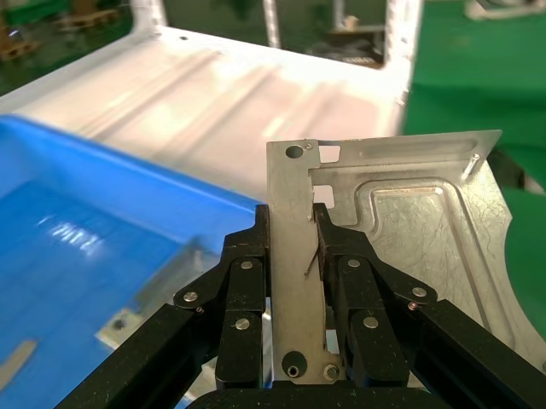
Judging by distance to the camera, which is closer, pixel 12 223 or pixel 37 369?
pixel 37 369

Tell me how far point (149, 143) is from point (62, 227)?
174mm

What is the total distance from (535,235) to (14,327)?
2.406 feet

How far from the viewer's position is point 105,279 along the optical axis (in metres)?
0.354

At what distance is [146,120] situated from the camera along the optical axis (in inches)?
22.44

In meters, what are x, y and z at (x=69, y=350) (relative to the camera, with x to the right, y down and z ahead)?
(-0.172, 0.124, 0.306)

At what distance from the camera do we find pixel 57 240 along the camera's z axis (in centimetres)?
39.1

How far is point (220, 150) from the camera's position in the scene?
1.655 ft

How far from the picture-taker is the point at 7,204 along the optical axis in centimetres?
42.9

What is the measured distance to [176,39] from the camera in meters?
0.766

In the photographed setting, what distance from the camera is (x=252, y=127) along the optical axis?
0.534 m

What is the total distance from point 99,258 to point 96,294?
4.2cm

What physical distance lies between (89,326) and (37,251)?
12.0 centimetres

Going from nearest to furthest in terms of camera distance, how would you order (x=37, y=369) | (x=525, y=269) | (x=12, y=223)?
(x=37, y=369) < (x=12, y=223) < (x=525, y=269)

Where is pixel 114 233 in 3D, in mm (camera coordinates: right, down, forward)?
(-170, 31, 393)

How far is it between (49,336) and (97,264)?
7.8 cm

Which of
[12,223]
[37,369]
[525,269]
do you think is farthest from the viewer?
[525,269]

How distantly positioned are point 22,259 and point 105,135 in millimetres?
226

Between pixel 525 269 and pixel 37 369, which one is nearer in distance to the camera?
pixel 37 369

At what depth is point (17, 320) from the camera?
1.074ft

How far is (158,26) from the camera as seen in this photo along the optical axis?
0.771 m

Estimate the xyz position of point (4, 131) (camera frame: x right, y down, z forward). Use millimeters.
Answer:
(-306, -83, 415)
